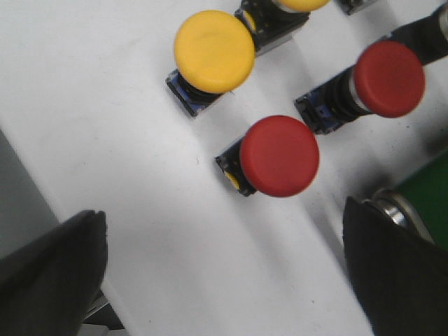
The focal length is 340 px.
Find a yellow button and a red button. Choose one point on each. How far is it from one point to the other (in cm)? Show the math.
Yellow button: at (213, 45), depth ≈ 15.6 cm
Red button: at (278, 152), depth ≈ 16.0 cm
Difference across the image ≈ 5.7 cm
Depth difference = 16.0 − 15.6 = 0.4 cm
Total distance = √(difference across the image² + depth difference²) = √(5.7² + 0.4²) = 5.7 cm
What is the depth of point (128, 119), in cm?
22.1
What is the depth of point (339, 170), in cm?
24.4
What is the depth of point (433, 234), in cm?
17.5
